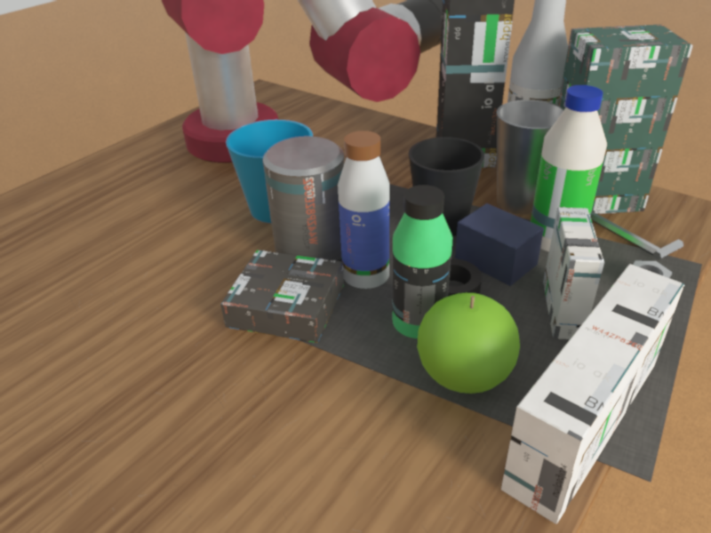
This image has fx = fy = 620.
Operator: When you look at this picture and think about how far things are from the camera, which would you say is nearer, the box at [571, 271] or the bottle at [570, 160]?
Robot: the box
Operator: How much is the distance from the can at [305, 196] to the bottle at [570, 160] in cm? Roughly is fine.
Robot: roughly 24 cm
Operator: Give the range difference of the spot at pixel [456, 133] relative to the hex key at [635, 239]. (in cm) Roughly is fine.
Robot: roughly 12 cm
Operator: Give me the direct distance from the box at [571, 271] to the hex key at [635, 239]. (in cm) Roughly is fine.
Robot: roughly 18 cm
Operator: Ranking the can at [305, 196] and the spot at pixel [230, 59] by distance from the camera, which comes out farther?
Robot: the spot at pixel [230, 59]
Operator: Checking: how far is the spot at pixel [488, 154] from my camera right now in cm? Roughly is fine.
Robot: roughly 75 cm
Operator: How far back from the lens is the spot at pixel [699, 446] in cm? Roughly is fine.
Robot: roughly 134 cm
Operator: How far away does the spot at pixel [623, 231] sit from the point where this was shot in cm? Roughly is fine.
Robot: roughly 63 cm
